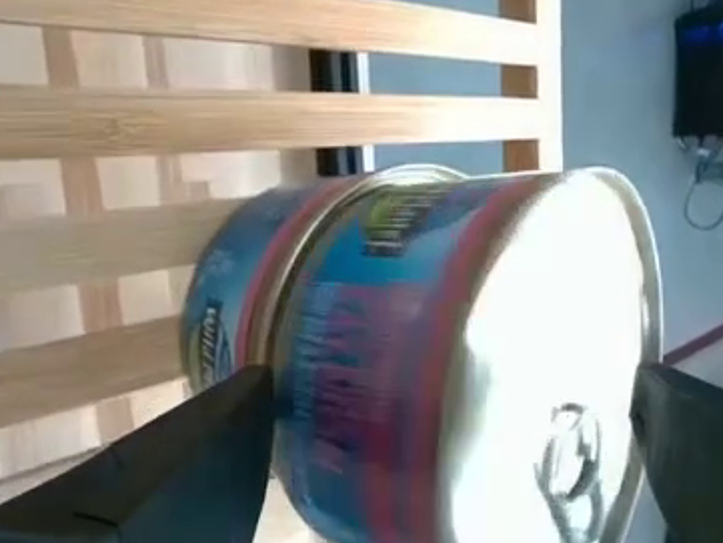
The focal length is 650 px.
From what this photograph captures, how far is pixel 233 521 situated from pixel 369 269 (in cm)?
4.7

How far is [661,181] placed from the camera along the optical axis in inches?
95.60

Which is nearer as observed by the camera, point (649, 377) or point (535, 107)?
point (649, 377)

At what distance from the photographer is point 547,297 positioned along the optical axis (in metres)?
0.109

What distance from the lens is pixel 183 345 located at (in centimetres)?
15.7

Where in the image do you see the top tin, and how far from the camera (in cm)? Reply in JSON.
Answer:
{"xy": [431, 379], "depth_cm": 9.8}

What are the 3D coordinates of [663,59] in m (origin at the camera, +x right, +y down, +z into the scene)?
(1.140, -0.800, 2.376)

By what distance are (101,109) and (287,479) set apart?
88 millimetres

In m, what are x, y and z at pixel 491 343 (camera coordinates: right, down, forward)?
(0.020, 0.011, 0.100)

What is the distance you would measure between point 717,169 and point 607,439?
2876mm

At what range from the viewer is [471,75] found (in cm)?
22.8

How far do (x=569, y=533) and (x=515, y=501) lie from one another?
0.021 meters

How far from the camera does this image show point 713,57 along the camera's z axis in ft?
7.656

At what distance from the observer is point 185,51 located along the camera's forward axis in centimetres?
31.4

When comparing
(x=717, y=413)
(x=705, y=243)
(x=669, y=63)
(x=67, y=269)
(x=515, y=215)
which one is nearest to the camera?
(x=717, y=413)

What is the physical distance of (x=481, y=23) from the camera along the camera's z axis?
218mm

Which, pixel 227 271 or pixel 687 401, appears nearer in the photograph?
pixel 687 401

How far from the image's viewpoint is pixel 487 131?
0.225 meters
